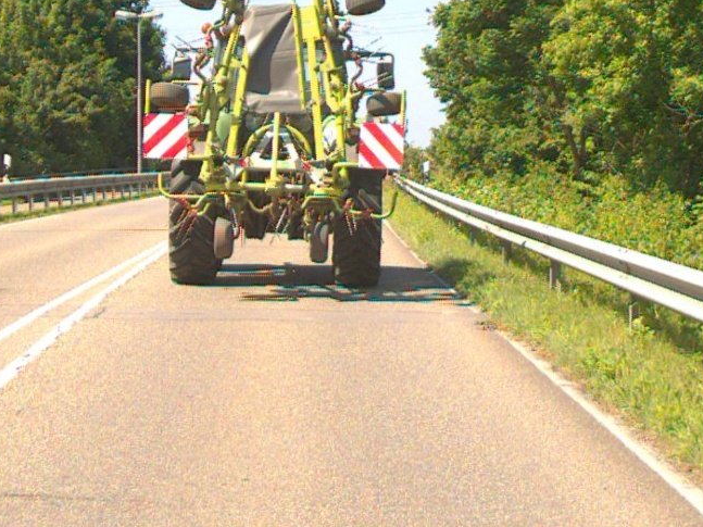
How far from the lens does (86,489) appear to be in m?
7.76

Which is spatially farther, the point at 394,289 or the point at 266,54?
the point at 394,289

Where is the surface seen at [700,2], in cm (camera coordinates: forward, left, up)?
(2731, -543, 388)

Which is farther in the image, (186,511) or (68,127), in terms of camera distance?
(68,127)

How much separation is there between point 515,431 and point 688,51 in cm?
2014

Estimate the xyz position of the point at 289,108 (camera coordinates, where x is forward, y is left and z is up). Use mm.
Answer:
(16332, 584, 1381)

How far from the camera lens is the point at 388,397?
34.9ft

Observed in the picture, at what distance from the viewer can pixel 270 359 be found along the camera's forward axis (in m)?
12.4

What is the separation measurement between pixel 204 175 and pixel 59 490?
9379 mm

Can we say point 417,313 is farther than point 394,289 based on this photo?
No

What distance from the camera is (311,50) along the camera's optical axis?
17.0 metres

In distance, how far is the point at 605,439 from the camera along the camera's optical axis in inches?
361

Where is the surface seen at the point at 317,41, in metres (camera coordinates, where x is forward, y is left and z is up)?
(18.75, 0.36, 2.27)

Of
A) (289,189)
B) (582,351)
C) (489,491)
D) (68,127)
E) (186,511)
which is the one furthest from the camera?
(68,127)

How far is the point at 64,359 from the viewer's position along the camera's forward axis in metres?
12.2

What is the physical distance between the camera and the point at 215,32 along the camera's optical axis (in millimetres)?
17260

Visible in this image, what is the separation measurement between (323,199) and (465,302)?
5.48 ft

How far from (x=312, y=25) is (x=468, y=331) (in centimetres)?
374

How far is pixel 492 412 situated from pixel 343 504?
8.81ft

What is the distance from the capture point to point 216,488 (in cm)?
778

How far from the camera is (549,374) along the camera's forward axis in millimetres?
11657

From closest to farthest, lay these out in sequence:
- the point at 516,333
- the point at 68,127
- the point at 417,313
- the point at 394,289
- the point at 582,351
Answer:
the point at 582,351, the point at 516,333, the point at 417,313, the point at 394,289, the point at 68,127

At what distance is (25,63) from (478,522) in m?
70.3
